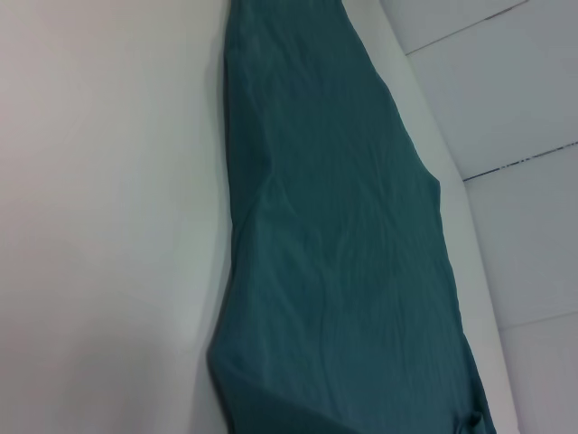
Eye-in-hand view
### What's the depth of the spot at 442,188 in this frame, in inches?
about 37.7 inches

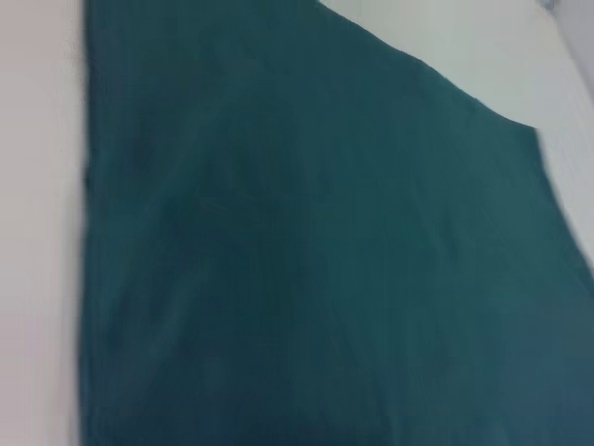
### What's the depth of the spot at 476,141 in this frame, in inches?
about 22.1 inches

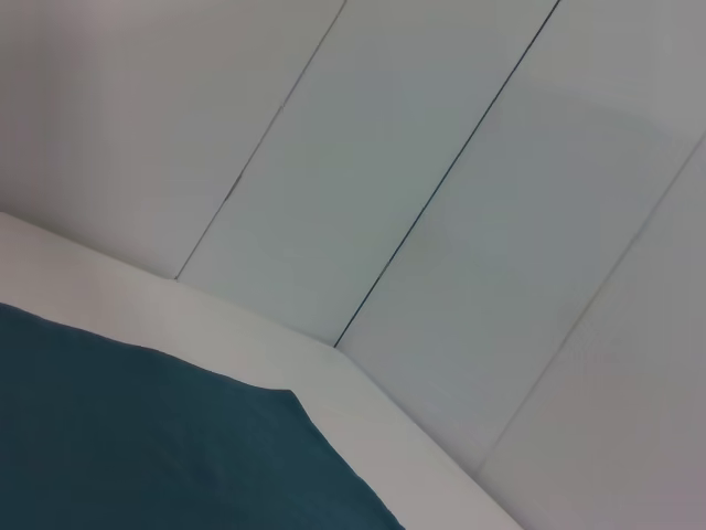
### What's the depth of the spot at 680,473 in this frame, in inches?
about 33.3 inches

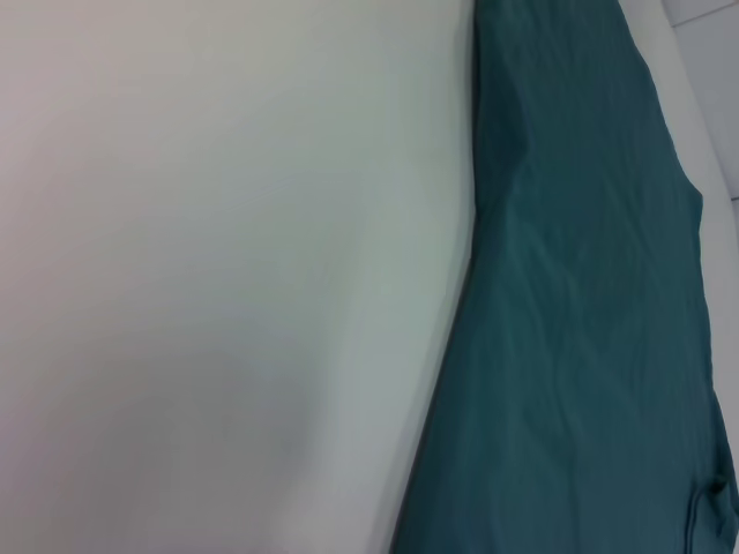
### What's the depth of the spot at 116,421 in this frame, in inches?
about 5.6 inches

